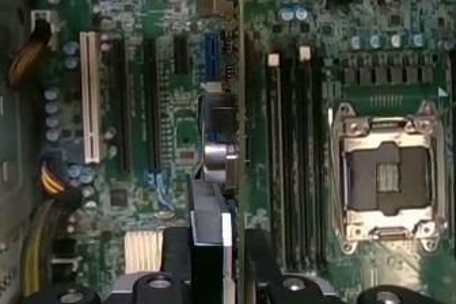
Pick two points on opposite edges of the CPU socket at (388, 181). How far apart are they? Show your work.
True size ≈ 8.2 cm
Opposite edges: (386, 117), (390, 239)
Size in pixels = √((390 − 386)² + (239 − 117)²) = 122 px
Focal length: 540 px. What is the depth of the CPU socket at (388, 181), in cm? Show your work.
Depth = focal length × true size ÷ size in pixels = 540 × 8.2 ÷ 122 = 36.3 cm
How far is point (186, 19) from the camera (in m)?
0.359
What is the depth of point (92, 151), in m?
0.351
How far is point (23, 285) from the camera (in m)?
0.286
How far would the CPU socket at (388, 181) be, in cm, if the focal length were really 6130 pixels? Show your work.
Depth = focal length × true size ÷ size in pixels = 6130 × 8.2 ÷ 122 = 412.0 cm
